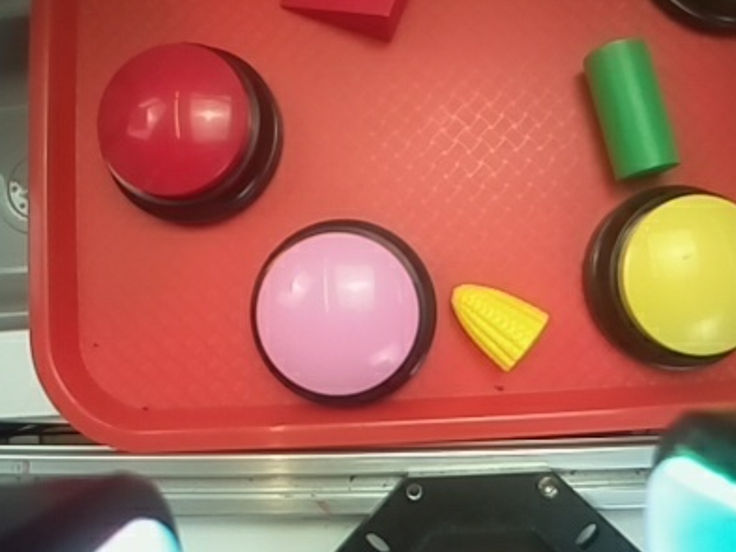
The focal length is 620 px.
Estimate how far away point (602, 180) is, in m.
0.301
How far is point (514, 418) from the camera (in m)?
0.286
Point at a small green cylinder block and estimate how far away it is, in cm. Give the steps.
Position in the image: (628, 109)
Endpoints: (611, 44), (649, 173)
Span in pixels = √((649 − 611)² + (173 − 44)²) = 134 px
Actual span ≈ 6.2 cm
Distance from the camera = focal length × actual span ÷ span in pixels = 620 × 6.2 ÷ 134 = 28.7 cm
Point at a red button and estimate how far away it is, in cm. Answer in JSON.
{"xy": [184, 128], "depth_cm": 27.1}
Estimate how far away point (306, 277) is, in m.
0.265
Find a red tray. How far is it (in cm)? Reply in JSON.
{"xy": [469, 152], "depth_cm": 30.2}
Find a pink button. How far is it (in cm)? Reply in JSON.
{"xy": [339, 315], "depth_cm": 26.3}
